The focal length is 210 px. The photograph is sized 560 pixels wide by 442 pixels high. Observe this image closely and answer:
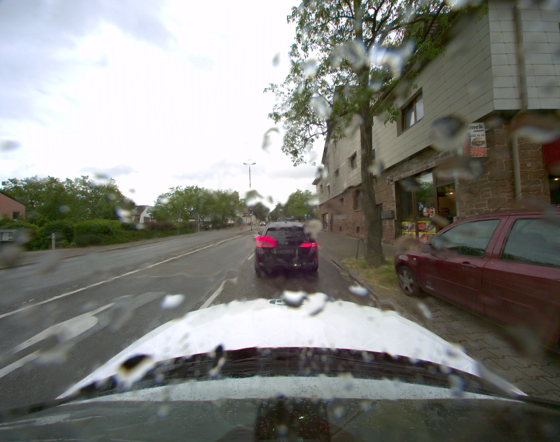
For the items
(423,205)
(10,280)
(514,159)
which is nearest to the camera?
(514,159)

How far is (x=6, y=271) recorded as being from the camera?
8.26 m

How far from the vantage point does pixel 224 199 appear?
58444 mm

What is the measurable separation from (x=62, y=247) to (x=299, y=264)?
20.4 meters

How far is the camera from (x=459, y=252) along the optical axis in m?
2.77

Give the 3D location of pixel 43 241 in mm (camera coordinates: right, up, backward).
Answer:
(-18697, -1648, -16278)

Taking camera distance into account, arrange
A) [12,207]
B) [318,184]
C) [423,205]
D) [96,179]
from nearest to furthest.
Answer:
[423,205] → [318,184] → [12,207] → [96,179]

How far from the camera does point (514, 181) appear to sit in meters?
5.18

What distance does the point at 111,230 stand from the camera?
58.3 feet

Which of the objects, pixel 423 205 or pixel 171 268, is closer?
pixel 171 268

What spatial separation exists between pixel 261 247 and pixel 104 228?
18.2 metres

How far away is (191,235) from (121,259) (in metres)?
19.1

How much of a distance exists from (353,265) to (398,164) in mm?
5629

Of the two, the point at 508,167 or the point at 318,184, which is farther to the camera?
the point at 318,184

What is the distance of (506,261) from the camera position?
7.11 ft

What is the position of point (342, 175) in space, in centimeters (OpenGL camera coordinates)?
(463, 343, -1642)

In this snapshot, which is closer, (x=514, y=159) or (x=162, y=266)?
(x=514, y=159)

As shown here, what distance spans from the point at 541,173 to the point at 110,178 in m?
73.9

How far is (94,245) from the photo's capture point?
16.3m

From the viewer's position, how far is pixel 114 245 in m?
17.0

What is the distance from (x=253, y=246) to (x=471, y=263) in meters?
4.36

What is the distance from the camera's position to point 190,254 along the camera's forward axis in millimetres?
9743

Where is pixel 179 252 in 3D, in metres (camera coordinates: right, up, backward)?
(-5.16, -1.61, -10.40)
